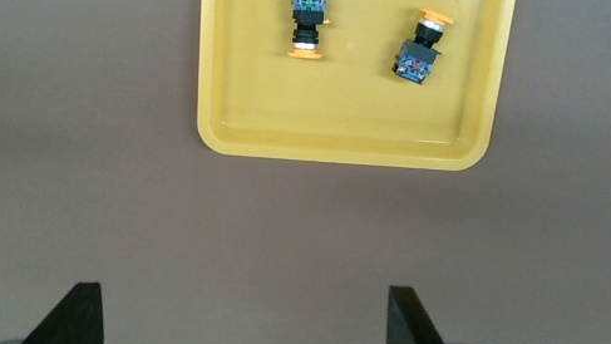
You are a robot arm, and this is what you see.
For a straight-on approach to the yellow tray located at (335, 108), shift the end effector 3.1 in right and 1.0 in up.
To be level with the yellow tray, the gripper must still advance 16.3 in.
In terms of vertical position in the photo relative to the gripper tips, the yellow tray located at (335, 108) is further up.
